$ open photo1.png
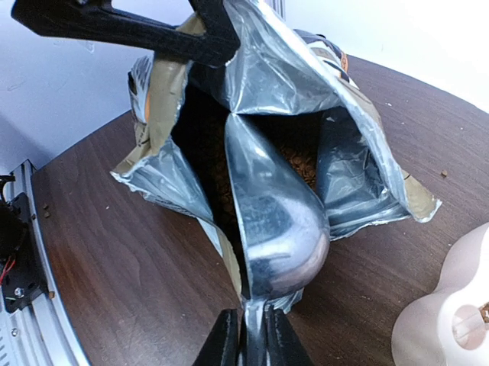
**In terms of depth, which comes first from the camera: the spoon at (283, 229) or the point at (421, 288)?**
the spoon at (283, 229)

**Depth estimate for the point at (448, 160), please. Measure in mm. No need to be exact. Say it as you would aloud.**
two hundred eighty-two millimetres

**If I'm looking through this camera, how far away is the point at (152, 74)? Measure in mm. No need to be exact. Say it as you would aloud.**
one hundred six millimetres

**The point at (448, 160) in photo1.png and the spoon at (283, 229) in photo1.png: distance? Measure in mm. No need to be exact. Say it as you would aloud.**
three hundred twenty-five millimetres

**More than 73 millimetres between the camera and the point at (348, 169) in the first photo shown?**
yep

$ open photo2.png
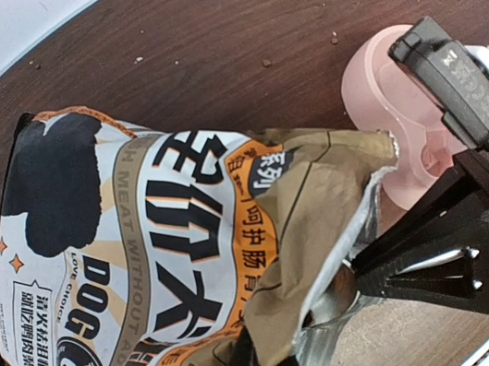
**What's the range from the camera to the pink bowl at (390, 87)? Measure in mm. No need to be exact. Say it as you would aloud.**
three hundred fifteen millimetres

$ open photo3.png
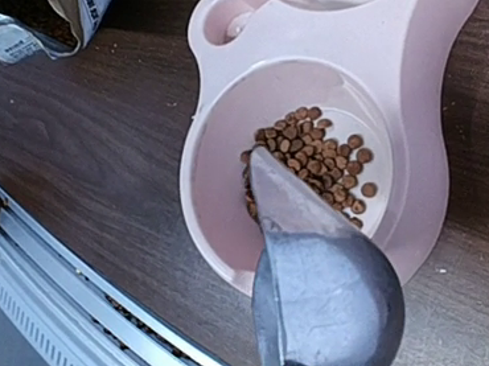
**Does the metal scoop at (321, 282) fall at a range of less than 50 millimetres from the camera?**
nope

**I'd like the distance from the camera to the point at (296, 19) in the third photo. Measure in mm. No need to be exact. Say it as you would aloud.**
two hundred thirty-six millimetres

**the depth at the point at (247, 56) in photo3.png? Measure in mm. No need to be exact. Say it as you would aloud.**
two hundred fifty-one millimetres

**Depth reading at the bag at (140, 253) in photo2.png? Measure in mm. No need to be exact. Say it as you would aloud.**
one hundred ninety millimetres

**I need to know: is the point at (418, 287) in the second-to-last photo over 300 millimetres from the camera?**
nope

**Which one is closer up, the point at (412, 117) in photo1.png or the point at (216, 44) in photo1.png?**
the point at (216, 44) in photo1.png

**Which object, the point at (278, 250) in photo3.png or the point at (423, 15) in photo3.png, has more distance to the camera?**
the point at (423, 15) in photo3.png

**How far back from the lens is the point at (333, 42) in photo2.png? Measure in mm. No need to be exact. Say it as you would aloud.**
three hundred forty-six millimetres

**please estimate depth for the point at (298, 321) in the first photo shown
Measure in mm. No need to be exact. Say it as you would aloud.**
one hundred eighty-two millimetres

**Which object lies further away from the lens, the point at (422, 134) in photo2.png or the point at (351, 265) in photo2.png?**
the point at (422, 134) in photo2.png

